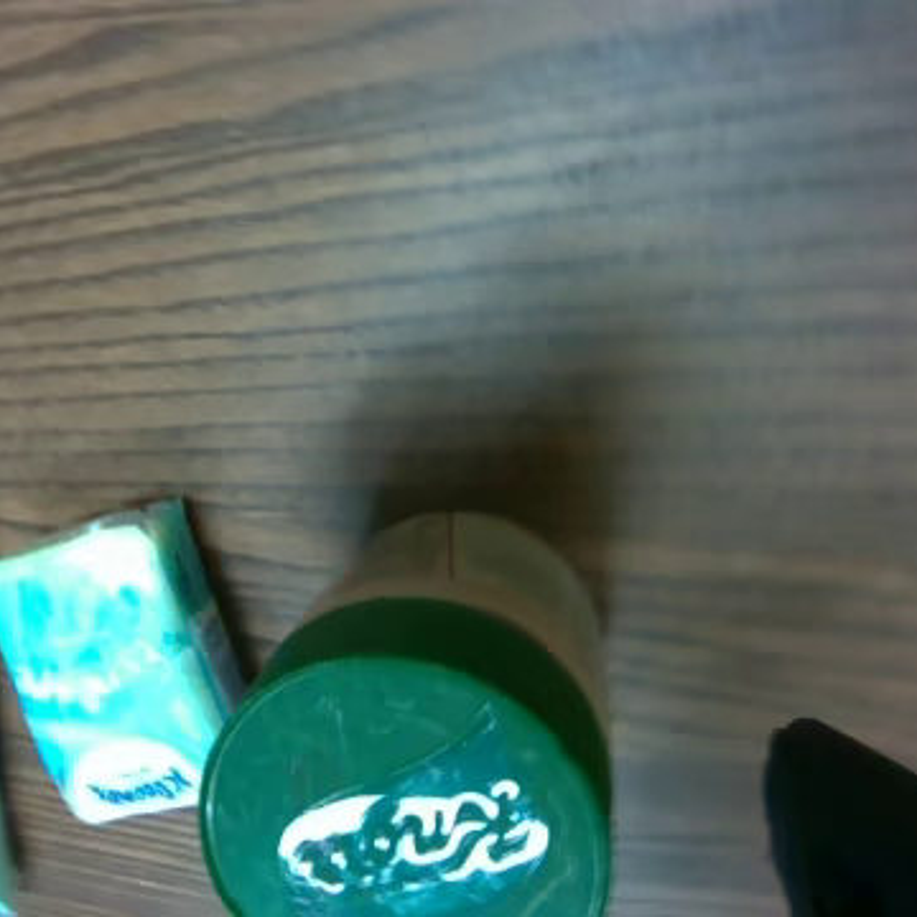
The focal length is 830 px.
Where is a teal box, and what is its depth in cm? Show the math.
Pixel: (98, 602)
Edge pixels: (73, 532), (176, 806)
Size in pixels = sqrt((176 - 73)^2 + (806 - 532)^2) = 293 px
True size: about 7.2 cm
Distance = focal length * true size / size in pixels = 830 * 7.2 / 293 = 20.4 cm
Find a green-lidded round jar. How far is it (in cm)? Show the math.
Pixel: (403, 798)
Edge pixels: (235, 715), (604, 715)
Size in pixels = 604 - 235 = 369 px
True size: about 5.9 cm
Distance = focal length * true size / size in pixels = 830 * 5.9 / 369 = 13.3 cm
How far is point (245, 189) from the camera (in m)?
0.197
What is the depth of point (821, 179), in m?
0.170
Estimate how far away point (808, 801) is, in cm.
8.6
